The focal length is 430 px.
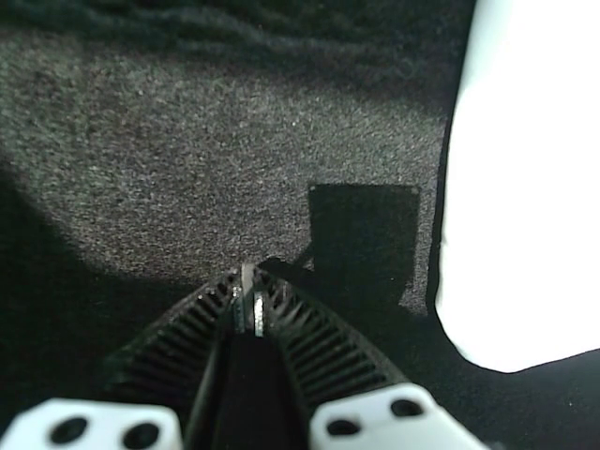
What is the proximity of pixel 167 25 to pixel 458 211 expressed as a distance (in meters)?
0.108

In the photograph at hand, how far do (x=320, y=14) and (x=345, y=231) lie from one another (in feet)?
0.224

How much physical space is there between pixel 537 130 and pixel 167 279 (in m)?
0.132

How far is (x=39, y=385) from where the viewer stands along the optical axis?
0.178m

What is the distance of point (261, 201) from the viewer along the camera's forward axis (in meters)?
0.142

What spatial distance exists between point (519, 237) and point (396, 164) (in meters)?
0.050

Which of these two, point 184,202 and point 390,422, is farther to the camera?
point 184,202

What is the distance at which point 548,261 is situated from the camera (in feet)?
0.487

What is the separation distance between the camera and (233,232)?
14.7cm

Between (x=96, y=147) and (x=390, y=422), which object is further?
(x=96, y=147)

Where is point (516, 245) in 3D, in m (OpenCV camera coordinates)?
(0.077, 0.009, 0.146)

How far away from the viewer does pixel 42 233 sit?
14.5 centimetres

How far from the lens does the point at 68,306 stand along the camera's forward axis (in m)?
0.159

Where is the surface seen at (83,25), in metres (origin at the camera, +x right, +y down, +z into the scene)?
(-0.056, -0.053, 0.117)

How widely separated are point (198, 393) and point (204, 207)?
7.1 centimetres

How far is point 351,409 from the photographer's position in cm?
7.7

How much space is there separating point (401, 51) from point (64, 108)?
0.100 meters

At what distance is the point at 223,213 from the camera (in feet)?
0.471

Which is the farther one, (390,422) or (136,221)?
(136,221)

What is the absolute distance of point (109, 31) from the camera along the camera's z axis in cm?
11.8

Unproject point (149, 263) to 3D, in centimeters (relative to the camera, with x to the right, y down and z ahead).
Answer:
(-5.0, 1.6, 15.1)
